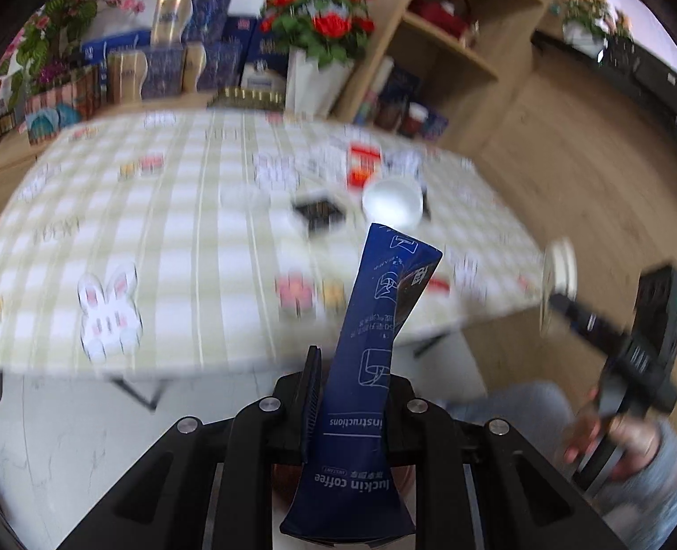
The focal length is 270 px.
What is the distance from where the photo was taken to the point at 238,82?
26.09 inches

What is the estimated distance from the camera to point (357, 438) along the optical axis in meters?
0.067

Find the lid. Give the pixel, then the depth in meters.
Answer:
(559, 281), 0.153 meters

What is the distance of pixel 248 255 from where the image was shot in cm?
28.6

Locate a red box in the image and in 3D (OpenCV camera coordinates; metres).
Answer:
(364,165), at (0.042, -0.180, 0.426)

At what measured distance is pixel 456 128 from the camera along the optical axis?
0.796m

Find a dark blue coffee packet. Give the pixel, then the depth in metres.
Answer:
(380, 325), 0.100 metres

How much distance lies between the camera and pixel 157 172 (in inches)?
12.51

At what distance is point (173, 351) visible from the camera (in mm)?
198

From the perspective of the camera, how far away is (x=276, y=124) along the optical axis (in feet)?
1.684

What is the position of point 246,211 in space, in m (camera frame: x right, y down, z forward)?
(-0.116, -0.080, 0.325)

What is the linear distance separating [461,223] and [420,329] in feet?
1.001

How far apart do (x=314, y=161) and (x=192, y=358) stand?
0.363 meters

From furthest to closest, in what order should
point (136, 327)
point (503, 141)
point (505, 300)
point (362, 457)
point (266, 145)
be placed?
point (503, 141) > point (266, 145) > point (505, 300) > point (136, 327) > point (362, 457)

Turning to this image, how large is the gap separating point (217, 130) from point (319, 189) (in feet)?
0.821

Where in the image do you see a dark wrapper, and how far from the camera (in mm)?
(320, 210), 343 mm

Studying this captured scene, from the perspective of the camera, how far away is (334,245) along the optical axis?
33.9 centimetres

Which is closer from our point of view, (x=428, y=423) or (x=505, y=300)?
(x=428, y=423)

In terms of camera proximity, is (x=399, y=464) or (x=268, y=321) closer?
(x=399, y=464)

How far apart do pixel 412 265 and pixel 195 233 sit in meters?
0.253

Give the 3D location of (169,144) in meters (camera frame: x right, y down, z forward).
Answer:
(-0.290, -0.226, 0.365)
